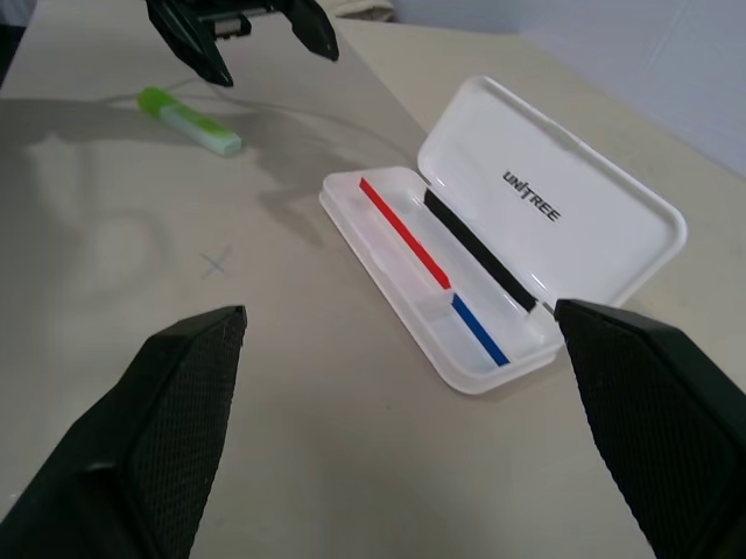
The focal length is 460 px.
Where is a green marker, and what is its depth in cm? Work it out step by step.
Location: (211, 134)
Edge pixels: (141, 93), (237, 150)
Size in the image = sqrt((237 - 141)^2 + (150 - 93)^2) = 112 px
Physical size: about 10.1 cm
Distance from the camera = focal length * physical size / size in the image = 460 * 10.1 / 112 = 41.5 cm
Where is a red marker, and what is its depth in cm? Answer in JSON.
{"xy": [413, 243], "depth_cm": 35.1}
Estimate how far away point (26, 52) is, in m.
0.470
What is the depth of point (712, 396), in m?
0.061
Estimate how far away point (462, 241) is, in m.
0.375
